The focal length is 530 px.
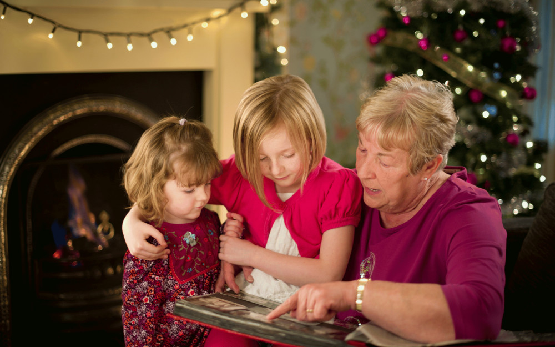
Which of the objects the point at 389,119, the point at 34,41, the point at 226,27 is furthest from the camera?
the point at 226,27

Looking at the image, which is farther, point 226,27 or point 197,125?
point 226,27

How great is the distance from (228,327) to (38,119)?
1.52 meters

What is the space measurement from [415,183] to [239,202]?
0.49 meters

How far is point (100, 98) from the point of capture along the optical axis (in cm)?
230

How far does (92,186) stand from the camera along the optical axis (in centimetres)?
253

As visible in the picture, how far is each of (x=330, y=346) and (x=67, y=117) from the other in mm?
1694

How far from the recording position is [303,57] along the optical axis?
3.82 m

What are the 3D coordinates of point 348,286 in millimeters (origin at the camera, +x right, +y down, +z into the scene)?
(133, 211, 985)

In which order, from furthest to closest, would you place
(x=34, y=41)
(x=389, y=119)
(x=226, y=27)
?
(x=226, y=27)
(x=34, y=41)
(x=389, y=119)

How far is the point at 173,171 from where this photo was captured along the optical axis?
4.30ft

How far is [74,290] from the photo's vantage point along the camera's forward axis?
243cm

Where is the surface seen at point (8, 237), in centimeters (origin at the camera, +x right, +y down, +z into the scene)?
(-113, 27, 221)

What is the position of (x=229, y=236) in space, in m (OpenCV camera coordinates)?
(-0.13, 0.17, 1.40)

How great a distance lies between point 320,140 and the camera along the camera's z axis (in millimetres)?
1316

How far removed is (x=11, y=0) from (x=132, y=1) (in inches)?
17.6

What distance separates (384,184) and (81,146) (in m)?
1.68

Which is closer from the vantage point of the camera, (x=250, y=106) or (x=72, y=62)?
(x=250, y=106)

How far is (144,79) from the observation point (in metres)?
2.44

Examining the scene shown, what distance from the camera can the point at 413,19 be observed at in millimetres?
2939

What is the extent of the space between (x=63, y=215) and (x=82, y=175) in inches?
8.4

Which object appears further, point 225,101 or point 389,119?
point 225,101

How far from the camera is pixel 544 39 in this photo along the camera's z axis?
358cm
